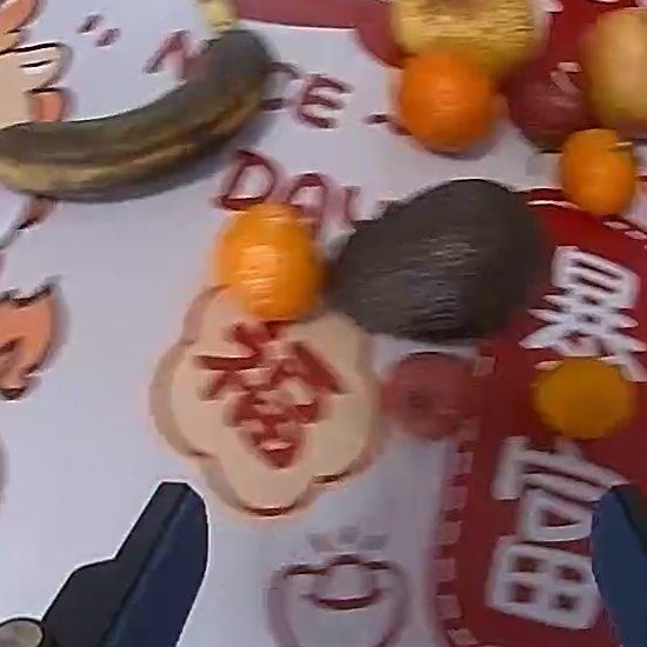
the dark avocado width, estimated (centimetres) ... 8
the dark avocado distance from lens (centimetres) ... 24
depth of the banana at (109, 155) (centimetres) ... 25
